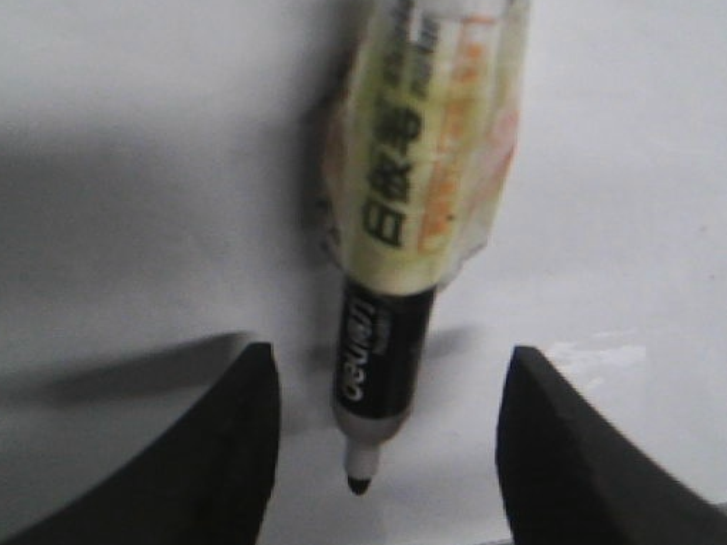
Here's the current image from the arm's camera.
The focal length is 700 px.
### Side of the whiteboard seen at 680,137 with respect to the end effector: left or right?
right

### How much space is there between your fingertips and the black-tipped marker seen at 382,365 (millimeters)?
7

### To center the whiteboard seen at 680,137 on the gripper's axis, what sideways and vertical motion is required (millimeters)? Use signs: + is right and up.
49, 38

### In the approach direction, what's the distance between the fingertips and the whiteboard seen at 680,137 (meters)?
0.019

